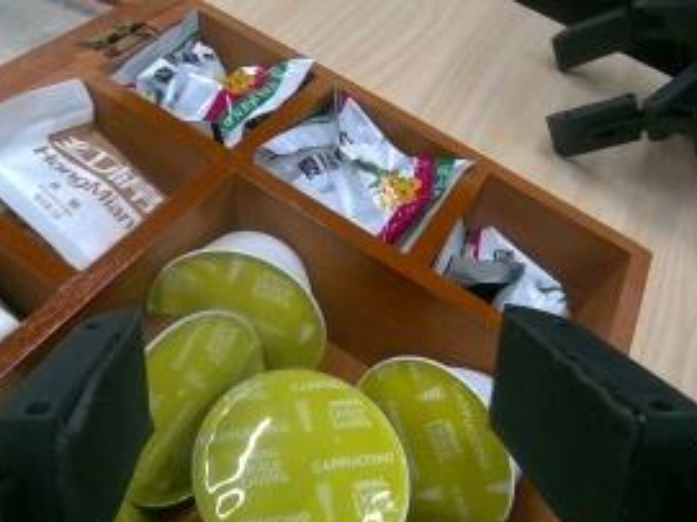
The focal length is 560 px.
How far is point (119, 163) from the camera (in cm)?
18.0
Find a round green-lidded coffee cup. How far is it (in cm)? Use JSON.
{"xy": [299, 466], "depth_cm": 13.4}
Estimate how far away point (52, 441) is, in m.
0.065
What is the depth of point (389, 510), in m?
0.133
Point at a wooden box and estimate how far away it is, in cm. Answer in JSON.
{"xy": [397, 312], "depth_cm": 17.0}
